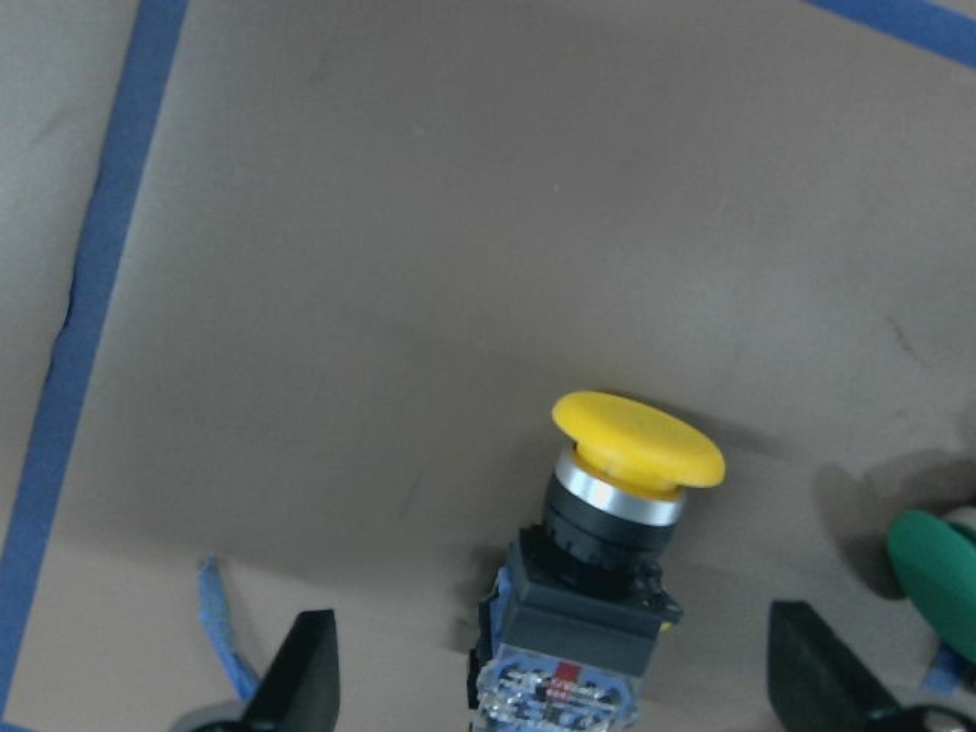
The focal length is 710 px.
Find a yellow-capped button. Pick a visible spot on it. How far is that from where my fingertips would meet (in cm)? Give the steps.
Where the fingertips would meet: pixel (547, 622), depth ≈ 16.0 cm
Yellow-capped button: pixel (635, 446), depth ≈ 14.5 cm
Forward = object depth − fingertip depth = 14.5 − 16.0 = -1.5 cm
Right of the fingertips ≈ 1.7 cm
Down from the fingertips ≈ -4.2 cm
Straight-line distance = √(forward² + right² + down²) = √((-1.5)² + 1.7² + (-4.2)²) = 4.8 cm
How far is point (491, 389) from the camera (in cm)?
17.3
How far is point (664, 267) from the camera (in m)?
0.17
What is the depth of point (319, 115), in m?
0.16
